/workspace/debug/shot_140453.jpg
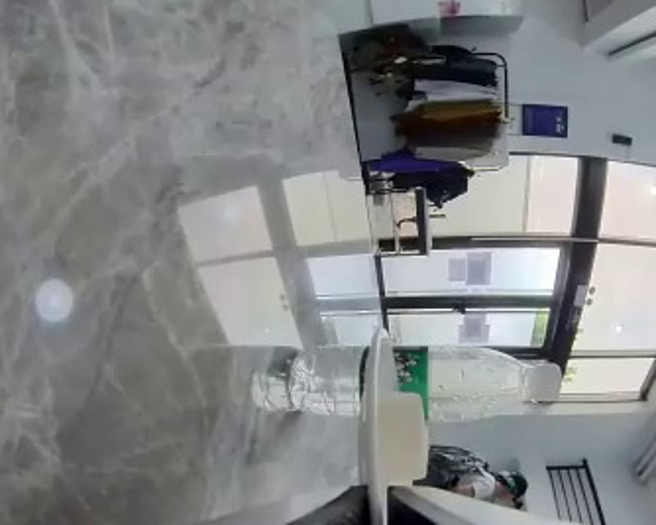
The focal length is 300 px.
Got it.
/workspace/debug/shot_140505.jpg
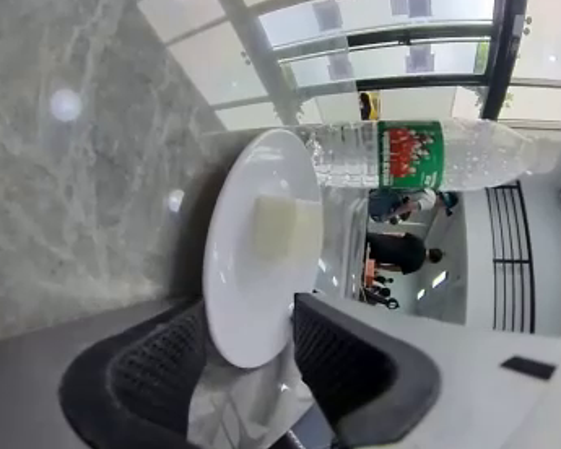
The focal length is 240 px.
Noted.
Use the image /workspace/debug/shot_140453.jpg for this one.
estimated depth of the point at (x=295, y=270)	0.3 m
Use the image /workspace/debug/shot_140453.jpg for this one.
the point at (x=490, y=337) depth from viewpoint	3.5 m
